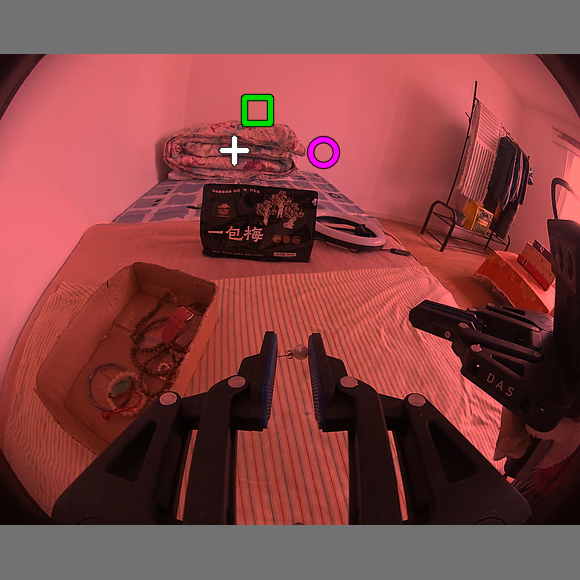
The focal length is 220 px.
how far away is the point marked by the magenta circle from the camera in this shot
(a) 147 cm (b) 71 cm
a
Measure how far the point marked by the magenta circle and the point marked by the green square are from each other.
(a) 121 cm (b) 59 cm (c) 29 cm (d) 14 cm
b
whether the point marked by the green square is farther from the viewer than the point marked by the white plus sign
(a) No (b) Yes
b
